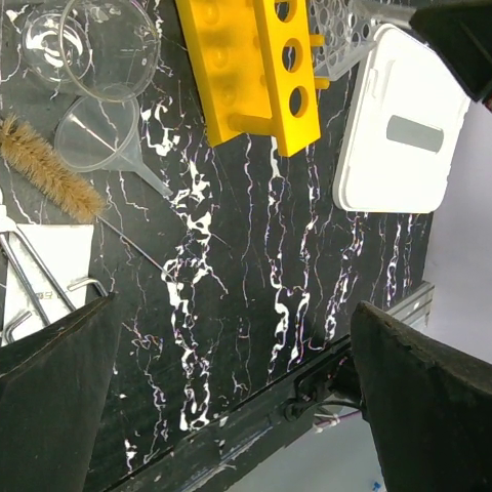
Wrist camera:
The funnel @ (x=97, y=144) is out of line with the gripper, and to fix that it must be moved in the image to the right.
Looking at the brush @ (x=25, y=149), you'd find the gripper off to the right in this shot.
